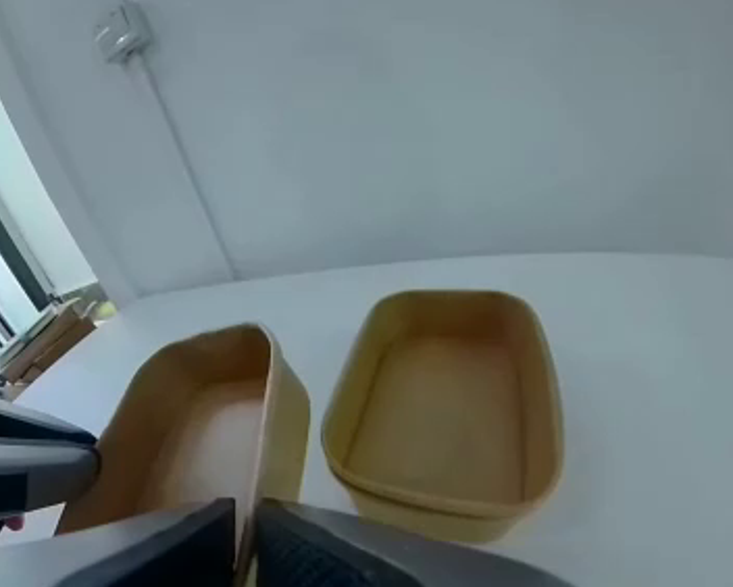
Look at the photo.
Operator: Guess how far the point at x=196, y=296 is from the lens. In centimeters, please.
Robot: Depth: 54.7 centimeters.
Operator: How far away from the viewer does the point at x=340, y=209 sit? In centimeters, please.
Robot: The camera is 53.0 centimeters from the point at x=340, y=209.
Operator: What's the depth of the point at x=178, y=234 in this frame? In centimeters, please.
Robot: Close to 56.0 centimeters.
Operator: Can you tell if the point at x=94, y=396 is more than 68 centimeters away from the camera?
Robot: No
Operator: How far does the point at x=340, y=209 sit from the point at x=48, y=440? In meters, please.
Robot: ~0.501 meters
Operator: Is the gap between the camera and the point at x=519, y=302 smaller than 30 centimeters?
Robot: Yes
